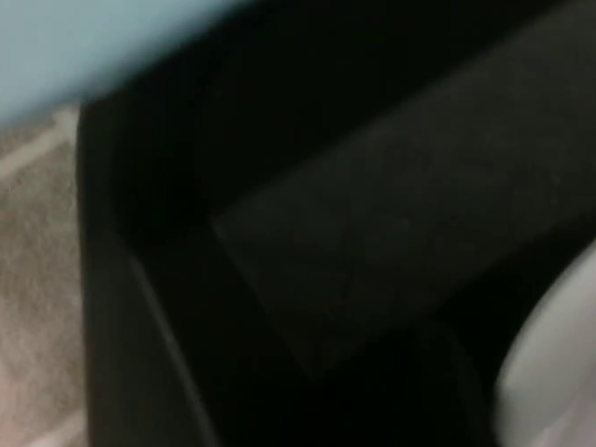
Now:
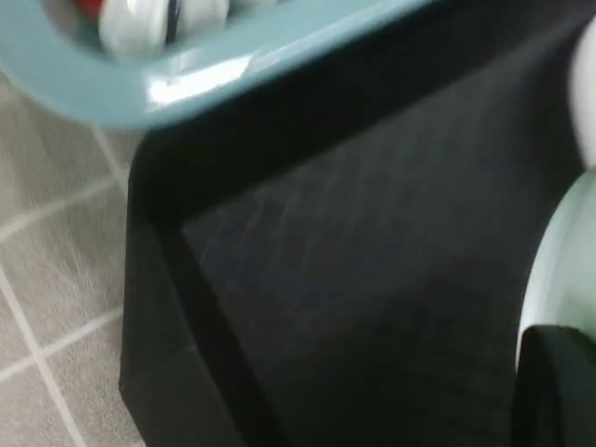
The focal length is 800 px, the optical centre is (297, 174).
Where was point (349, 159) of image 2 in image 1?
[575, 46]
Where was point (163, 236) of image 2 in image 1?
[167, 274]
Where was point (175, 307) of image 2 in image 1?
[205, 445]
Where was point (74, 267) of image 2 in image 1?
out of view
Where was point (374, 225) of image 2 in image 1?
out of view
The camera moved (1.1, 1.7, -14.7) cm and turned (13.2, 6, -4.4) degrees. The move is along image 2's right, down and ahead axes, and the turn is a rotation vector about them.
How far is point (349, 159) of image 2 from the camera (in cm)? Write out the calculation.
In image 1: (575, 46)
Lens distortion: small
Corrected for the turn = (575, 46) rotated by (-13.2, -6, 4.4) degrees = (484, 250)
Shift in x = 484 - 349 = 135 px
Pixels from centre = 484 - 297 = 187 px
Depth = (focal length * move right - pixels from centre * move ahead) / shift = (800 * 1.1 - 187 * (-14.7)) / 135 = (880 - (-2748.9)) / 135 = 3628.9 / 135 = 26.9 cm
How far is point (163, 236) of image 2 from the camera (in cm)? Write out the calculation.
In image 1: (167, 274)
Lens distortion: small
Corrected for the turn = (167, 274) rotated by (-13.2, -6, 4.4) degrees = (53, 460)
Shift in y = 460 - 236 = 224 px
Pixels from centre = 460 - 174 = 286 px
Depth = (focal length * move down - pixels from centre * move ahead) / shift = (800 * 1.7 - 286 * (-14.7)) / 224 = (1360 - (-4204.2)) / 224 = 5564.2 / 224 = 24.8 cm
